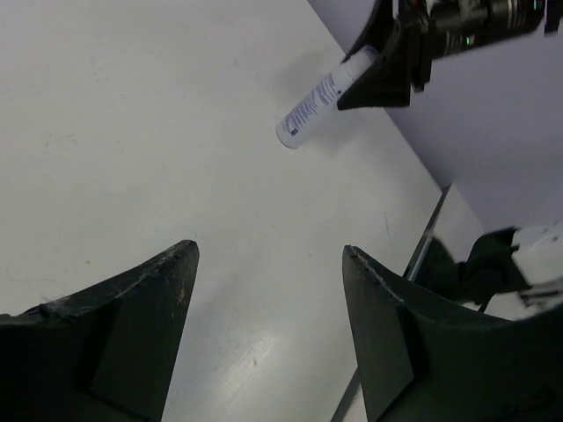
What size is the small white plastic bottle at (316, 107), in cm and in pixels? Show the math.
Actual span ≈ 16.2 cm
Opposite edges: (282, 142), (374, 50)
Apparent span = √((374 - 282)² + (142 - 50)²) = 130 px
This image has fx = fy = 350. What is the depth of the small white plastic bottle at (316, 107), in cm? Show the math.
Distance from the camera = focal length · actual span / apparent span = 350 · 16.2 / 130 = 43.6 cm
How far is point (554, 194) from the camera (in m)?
0.65
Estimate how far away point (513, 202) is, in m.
0.70
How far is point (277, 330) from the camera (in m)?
0.37
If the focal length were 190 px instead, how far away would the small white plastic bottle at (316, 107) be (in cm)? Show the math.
Distance from the camera = focal length · actual span / apparent span = 190 · 16.2 / 130 = 23.7 cm
